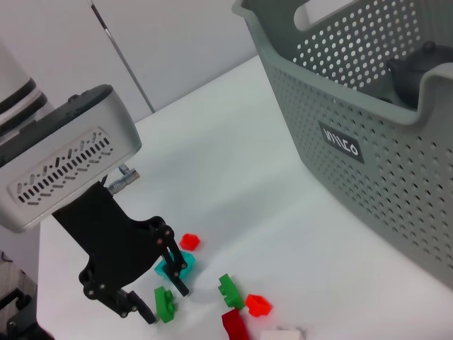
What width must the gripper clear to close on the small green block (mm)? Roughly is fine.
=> 17 millimetres
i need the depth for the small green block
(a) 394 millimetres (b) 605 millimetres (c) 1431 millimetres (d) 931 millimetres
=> (a) 394 millimetres
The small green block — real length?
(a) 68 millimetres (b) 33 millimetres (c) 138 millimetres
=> (b) 33 millimetres
